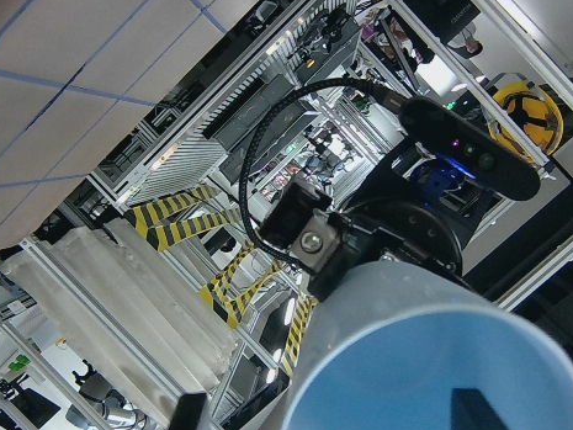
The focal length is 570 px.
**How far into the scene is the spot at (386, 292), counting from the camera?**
7.2 inches

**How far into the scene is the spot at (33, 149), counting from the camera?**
40.0 inches

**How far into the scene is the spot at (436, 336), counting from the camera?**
8.9 inches

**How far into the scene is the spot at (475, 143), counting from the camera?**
12.5 inches

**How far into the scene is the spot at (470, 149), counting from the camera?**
12.5 inches

